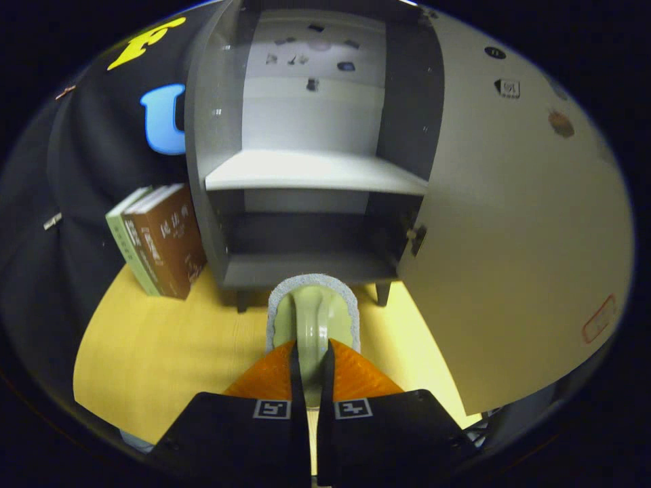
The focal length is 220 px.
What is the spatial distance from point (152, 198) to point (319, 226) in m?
0.423

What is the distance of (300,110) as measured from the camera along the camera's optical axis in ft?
1.473

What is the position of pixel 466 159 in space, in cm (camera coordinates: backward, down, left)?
(-23.1, -13.0, -18.8)

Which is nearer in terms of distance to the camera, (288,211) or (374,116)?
(374,116)

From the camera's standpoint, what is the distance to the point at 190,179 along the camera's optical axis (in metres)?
0.253

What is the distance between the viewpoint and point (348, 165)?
0.391m

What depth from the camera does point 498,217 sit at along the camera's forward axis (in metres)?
0.196

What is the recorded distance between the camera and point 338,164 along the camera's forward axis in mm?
395

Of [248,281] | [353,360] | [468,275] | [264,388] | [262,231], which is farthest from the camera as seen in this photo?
[262,231]

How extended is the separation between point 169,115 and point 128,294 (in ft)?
1.945

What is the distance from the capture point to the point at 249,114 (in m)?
0.433

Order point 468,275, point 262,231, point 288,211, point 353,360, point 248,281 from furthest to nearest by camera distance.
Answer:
1. point 288,211
2. point 262,231
3. point 248,281
4. point 468,275
5. point 353,360

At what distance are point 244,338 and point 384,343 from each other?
290mm

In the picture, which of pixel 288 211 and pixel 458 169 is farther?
pixel 288 211

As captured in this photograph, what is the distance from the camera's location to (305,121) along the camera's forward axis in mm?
470

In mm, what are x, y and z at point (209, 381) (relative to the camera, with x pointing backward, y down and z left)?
(-285, 284, 207)

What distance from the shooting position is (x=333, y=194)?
638 mm

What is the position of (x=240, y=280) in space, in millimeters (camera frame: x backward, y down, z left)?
(-381, 75, 155)

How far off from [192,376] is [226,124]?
0.546 m

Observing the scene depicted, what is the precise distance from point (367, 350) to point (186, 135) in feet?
1.696

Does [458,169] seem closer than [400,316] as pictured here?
Yes

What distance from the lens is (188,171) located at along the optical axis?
0.245m

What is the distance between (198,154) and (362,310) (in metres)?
0.475
